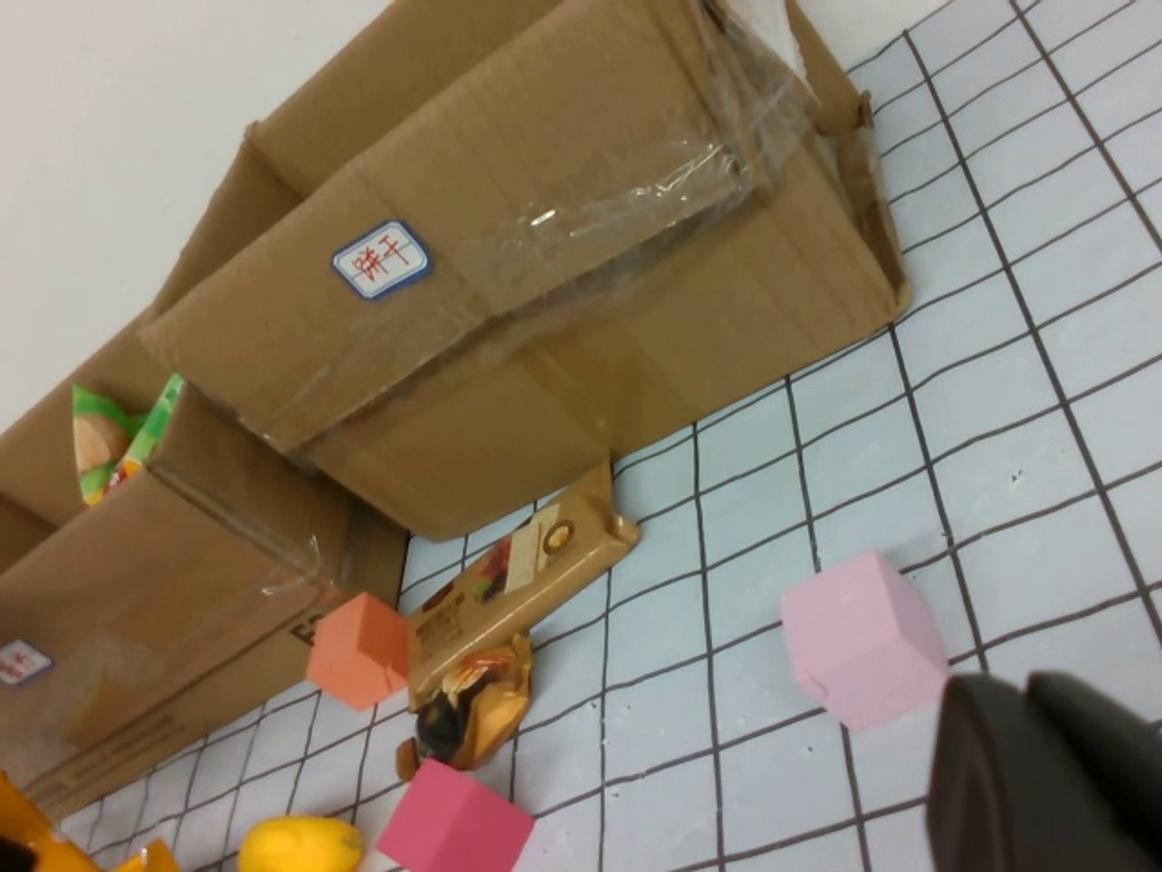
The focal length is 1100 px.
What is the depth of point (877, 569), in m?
0.34
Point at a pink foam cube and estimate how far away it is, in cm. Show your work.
Position in the image: (861, 638)
Opposite edges: (830, 570), (895, 718)
Apparent span = sqrt((895 - 830)^2 + (718 - 570)^2) = 162 px
Real span ≈ 5.0 cm
Depth = focal length * real span / apparent span = 1100 * 5.0 / 162 = 34.0 cm
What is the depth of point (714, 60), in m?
0.37
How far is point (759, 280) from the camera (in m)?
0.43
